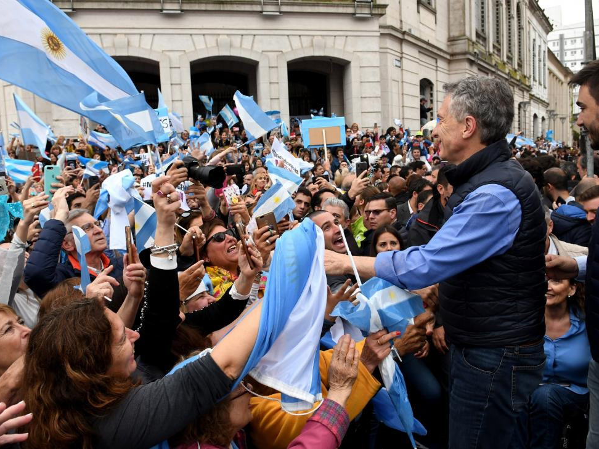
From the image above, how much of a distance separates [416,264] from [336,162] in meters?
12.2

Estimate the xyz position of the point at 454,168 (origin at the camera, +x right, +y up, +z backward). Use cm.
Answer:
(71, 26, -247)

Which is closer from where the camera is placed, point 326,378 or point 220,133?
point 326,378

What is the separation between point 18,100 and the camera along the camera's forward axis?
7.71m

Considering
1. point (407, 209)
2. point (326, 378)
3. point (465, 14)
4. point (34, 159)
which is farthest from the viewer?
point (465, 14)

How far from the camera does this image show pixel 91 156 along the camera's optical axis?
13240 mm

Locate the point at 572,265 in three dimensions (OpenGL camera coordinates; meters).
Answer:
(1.40, -0.21, -2.75)

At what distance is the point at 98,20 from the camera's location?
18.1 meters

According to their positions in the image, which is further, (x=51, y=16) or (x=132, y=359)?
(x=51, y=16)

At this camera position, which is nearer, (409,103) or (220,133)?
(220,133)

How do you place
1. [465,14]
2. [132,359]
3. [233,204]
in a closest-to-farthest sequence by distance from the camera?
[132,359]
[233,204]
[465,14]

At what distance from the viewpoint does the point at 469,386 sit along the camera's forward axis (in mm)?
2437

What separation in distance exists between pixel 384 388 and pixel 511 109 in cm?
155

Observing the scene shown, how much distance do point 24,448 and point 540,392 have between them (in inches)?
121

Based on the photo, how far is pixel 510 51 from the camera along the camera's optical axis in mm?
40901

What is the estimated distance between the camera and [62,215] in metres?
4.49

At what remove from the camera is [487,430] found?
244 cm

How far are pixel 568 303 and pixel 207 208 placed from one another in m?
3.15

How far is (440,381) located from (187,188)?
3.32 metres

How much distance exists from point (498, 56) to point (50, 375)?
39.9 metres

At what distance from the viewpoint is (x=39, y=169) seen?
7.81m

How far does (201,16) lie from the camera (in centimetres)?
1917

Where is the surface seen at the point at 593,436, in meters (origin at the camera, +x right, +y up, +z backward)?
(1.35, -0.97, -2.45)
